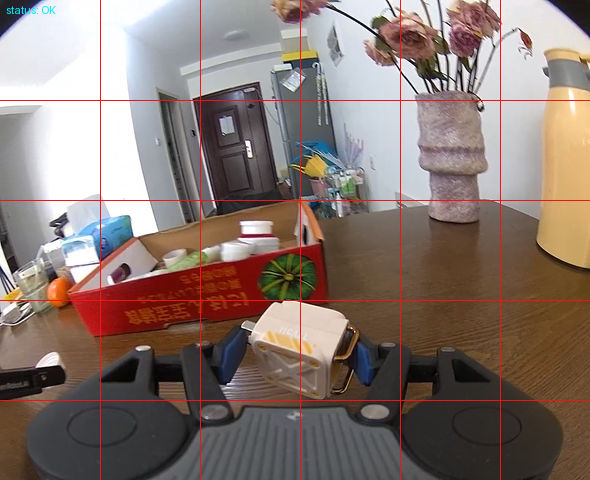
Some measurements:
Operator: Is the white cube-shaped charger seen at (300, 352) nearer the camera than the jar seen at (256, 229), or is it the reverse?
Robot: the white cube-shaped charger
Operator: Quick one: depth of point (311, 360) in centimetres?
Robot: Estimated at 11 centimetres.
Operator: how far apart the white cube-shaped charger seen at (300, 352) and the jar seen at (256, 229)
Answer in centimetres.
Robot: About 25 centimetres apart.
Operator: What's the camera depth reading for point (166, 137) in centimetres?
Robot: It's roughly 304 centimetres from the lens.
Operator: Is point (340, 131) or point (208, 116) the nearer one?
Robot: Should be point (340, 131).
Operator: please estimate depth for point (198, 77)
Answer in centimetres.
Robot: Point (198, 77) sits about 364 centimetres away.
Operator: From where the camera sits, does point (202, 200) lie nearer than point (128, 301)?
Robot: No.
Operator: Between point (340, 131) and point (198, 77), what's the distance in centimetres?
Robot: Around 310 centimetres.
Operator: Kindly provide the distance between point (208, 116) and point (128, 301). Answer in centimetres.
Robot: Estimated: 473 centimetres.
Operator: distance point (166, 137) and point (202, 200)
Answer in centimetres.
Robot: My estimate is 130 centimetres.
